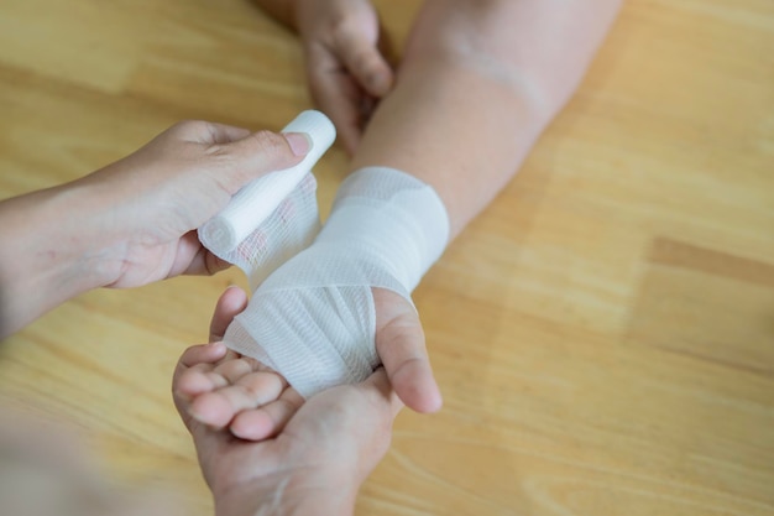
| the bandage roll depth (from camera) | 28.8 inches |
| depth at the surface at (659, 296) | 33.2 inches |
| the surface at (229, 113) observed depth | 36.1 inches |
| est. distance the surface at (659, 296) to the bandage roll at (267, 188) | 10.4 inches |
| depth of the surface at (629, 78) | 37.0 inches |
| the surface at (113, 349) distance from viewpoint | 32.2 inches |
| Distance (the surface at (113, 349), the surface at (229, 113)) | 7.5 inches |
